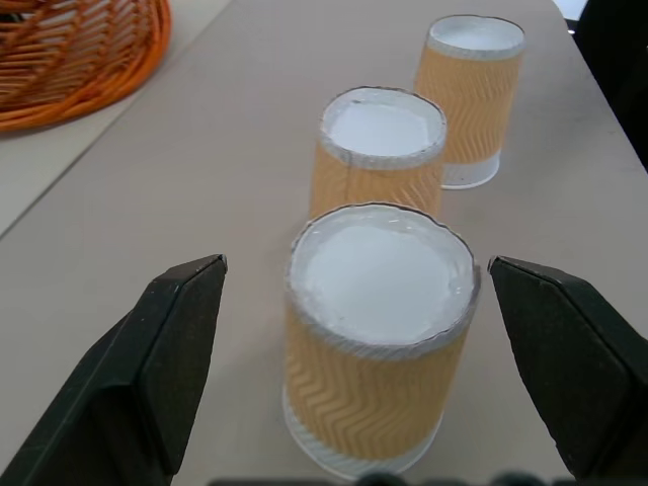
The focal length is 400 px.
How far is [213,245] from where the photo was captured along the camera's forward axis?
22.0 centimetres

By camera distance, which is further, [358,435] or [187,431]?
[358,435]

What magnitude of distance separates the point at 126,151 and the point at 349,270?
0.786 feet

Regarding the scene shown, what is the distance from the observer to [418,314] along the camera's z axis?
0.09 meters

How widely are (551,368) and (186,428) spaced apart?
0.07 metres

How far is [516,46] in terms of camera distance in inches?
8.09

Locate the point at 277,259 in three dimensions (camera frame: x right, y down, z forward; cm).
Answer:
(-2.5, 0.8, 21.1)

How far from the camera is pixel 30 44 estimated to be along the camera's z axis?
0.895 ft

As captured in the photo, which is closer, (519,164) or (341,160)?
(341,160)

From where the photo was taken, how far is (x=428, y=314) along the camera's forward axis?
3.70 inches

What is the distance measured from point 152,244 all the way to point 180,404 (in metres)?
0.17

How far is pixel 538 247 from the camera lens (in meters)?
0.21

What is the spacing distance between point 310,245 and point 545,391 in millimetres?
65

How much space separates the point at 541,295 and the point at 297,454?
0.11 meters

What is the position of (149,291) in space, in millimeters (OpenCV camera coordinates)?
(-33, 9, 75)

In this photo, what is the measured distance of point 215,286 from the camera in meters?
0.10

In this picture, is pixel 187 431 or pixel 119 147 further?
pixel 119 147

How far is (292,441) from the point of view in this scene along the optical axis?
151 mm

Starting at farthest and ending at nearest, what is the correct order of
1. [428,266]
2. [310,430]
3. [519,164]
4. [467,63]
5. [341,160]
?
1. [519,164]
2. [467,63]
3. [341,160]
4. [310,430]
5. [428,266]

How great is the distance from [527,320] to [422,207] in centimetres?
8.3

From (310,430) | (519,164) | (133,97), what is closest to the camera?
(310,430)

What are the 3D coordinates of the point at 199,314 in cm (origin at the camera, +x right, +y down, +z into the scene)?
(-2.7, 1.5, 8.5)

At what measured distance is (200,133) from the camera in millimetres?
292
